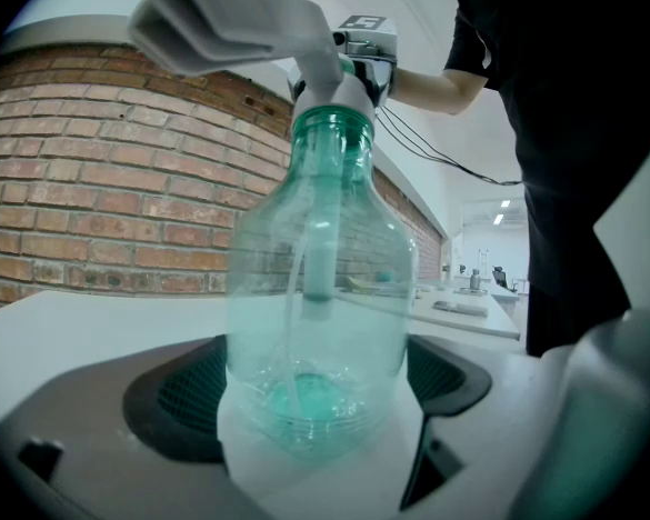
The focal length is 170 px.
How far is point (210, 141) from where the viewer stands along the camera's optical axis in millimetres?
342

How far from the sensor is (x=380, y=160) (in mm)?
787

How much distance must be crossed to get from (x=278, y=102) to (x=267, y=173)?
1.005ft

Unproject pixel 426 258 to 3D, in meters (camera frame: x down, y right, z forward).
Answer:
(-0.016, 1.180, 1.798)

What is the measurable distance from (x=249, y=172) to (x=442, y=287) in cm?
111.5

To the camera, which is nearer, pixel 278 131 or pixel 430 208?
pixel 278 131

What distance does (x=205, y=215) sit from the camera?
0.360 metres

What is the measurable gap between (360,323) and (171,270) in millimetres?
442

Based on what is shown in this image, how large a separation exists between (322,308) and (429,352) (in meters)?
0.063

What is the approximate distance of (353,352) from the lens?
0.266 feet

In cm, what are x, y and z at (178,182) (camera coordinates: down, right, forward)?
(-18.7, -35.5, 30.4)

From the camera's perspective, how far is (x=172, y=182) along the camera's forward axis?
11.57 inches

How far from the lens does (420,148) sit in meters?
1.180

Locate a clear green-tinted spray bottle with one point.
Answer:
[316,305]

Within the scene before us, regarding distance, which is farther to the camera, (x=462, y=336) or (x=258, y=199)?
(x=258, y=199)

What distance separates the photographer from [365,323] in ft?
0.267

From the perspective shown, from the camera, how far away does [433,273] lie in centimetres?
219.6

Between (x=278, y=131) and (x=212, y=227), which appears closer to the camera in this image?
(x=212, y=227)
